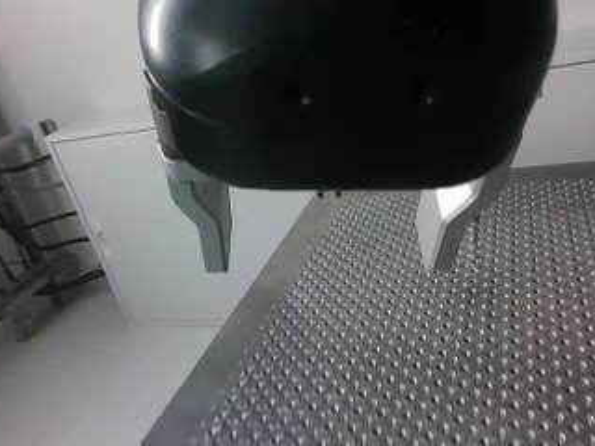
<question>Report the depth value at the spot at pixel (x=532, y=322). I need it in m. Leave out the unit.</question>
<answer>0.521</answer>
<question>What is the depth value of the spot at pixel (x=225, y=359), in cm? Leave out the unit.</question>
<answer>56.7</answer>
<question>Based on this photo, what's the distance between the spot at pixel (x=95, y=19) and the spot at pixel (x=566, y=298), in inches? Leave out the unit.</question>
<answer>64.6</answer>
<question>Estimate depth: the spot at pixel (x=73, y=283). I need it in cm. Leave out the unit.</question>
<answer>225.3</answer>
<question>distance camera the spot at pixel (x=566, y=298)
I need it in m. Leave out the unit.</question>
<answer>0.542</answer>
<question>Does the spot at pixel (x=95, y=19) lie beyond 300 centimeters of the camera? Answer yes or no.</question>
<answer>no</answer>
